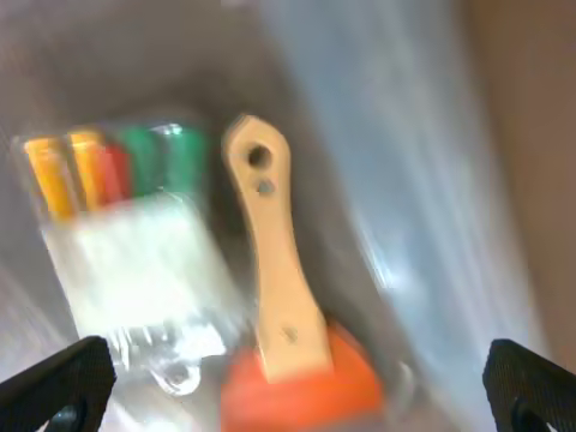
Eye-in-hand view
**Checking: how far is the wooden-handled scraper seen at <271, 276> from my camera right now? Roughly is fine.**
17 centimeters.

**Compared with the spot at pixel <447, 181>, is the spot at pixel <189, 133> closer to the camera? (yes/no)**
Yes.

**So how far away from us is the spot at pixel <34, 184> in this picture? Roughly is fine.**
17 centimeters.

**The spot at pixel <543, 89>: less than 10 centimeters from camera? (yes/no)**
No.

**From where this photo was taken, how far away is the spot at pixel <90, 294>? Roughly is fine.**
15 centimeters.

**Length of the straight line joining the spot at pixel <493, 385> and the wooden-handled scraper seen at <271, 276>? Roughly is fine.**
10 centimeters.

